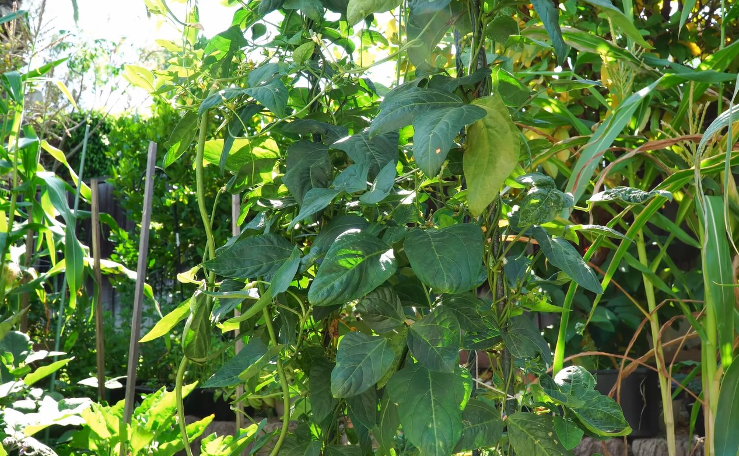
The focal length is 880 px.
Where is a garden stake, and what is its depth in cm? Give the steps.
Pixel: (64, 282)
Edges: (51, 389), (88, 124)
Size in pixels = sqrt((88 - 51)^2 + (389 - 124)^2) = 268 px
Physical size ≈ 62.6 cm
Depth = focal length * physical size / size in pixels = 880 * 62.6 / 268 = 205.6 cm
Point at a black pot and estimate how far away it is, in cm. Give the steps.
Pixel: (636, 398)
Edges: (612, 369), (658, 431)
Size in pixels = sqrt((658 - 612)^2 + (431 - 369)^2) = 77 px
Physical size ≈ 18.8 cm
Depth = focal length * physical size / size in pixels = 880 * 18.8 / 77 = 214.9 cm
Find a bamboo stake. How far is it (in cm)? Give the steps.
Pixel: (138, 292)
Edges: (122, 453), (154, 143)
Size in pixels = sqrt((154 - 122)^2 + (453 - 143)^2) = 312 px
Physical size ≈ 69.6 cm
Depth = focal length * physical size / size in pixels = 880 * 69.6 / 312 = 196.3 cm
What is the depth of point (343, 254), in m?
1.064
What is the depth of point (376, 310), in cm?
110.4
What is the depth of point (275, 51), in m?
1.257
